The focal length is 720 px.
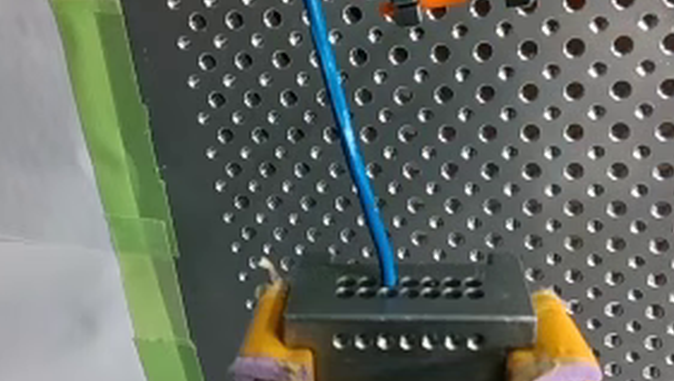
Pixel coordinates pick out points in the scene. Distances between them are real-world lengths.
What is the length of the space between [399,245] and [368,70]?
98 mm

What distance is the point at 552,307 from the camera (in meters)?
0.127

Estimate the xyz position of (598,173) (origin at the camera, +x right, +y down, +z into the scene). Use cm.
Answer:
(12.3, -0.8, 33.3)

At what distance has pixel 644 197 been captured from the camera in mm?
331

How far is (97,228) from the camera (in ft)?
1.478

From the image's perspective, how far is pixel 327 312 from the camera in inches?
4.56

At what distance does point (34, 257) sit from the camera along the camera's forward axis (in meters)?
0.482

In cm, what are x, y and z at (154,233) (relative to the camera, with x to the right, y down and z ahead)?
(-10.6, 2.6, 43.6)

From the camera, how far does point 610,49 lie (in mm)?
306

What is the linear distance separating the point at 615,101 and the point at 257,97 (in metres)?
0.176

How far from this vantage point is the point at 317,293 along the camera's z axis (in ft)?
0.398

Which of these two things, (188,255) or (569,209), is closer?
(569,209)

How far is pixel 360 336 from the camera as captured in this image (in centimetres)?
11.6

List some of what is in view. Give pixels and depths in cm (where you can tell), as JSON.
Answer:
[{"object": "blue cable", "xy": [332, 92]}, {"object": "grey perforated connector", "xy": [406, 295], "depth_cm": 12.0}]

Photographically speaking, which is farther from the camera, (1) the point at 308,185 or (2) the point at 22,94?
(2) the point at 22,94

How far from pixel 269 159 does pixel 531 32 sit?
0.151 meters

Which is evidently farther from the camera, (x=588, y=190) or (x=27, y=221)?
(x=27, y=221)

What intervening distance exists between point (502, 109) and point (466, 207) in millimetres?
57
